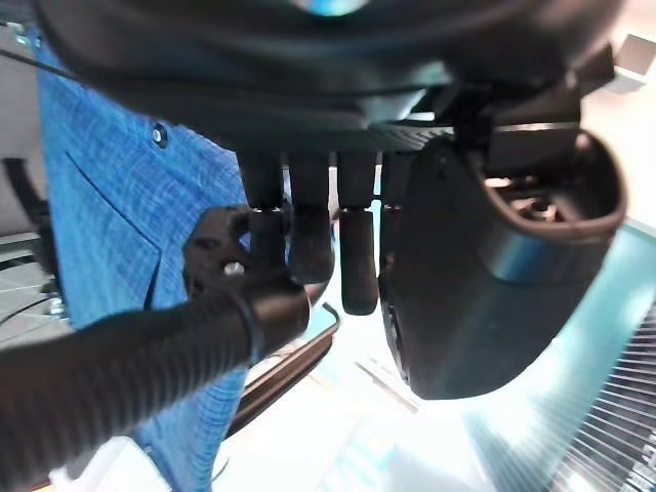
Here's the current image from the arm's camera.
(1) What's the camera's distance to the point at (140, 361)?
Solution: 2.7 inches, roughly.
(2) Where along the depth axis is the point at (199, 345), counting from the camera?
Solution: I'd estimate 3.2 inches.
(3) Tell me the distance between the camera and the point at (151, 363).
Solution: Maybe 2.8 inches.
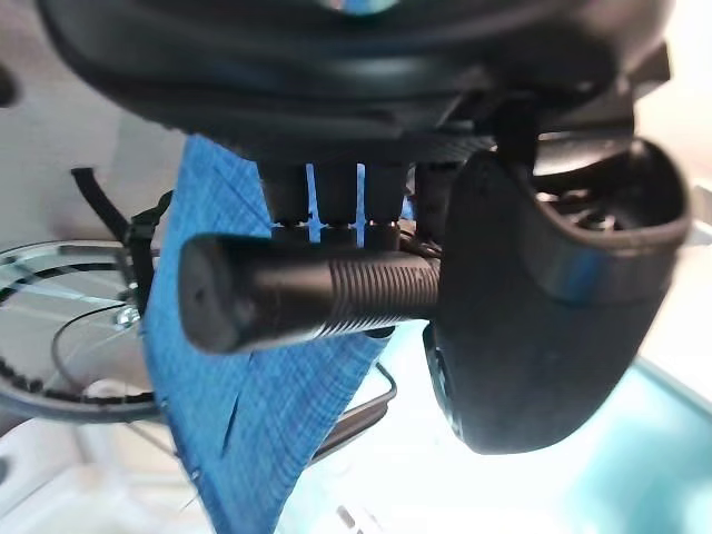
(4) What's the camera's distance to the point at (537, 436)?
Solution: 2.8 inches, roughly.
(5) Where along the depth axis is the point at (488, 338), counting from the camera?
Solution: I'd estimate 2.6 inches.
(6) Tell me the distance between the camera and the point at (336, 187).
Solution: Maybe 4.5 inches.
